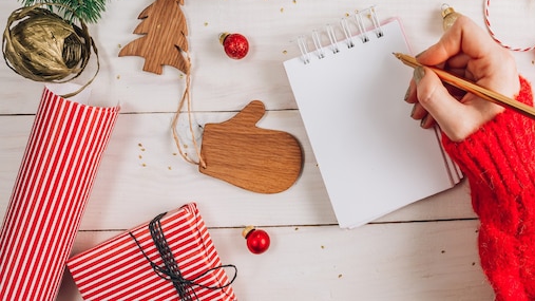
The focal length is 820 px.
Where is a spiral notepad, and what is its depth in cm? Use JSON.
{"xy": [364, 120], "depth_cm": 64.0}
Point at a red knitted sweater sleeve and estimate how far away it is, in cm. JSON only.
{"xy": [532, 215], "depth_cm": 59.0}
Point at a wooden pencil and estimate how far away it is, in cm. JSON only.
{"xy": [497, 97], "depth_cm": 55.1}
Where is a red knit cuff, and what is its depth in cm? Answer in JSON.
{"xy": [503, 151], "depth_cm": 58.7}
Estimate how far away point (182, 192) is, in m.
0.651
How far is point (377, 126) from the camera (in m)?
0.641
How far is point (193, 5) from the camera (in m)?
0.650
